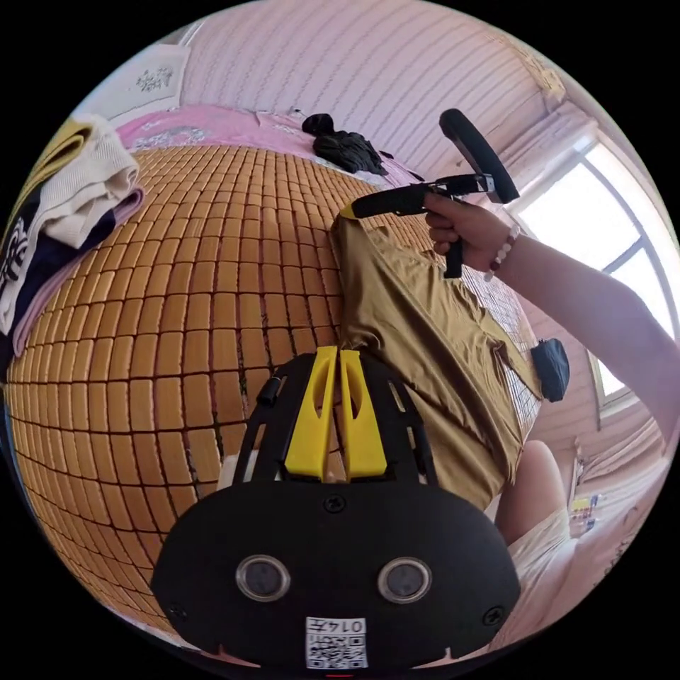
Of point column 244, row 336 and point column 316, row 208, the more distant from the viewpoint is point column 316, row 208.
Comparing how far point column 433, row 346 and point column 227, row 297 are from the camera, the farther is point column 433, row 346.
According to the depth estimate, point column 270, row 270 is 19.1cm from the camera.
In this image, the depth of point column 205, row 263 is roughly 15.7cm.
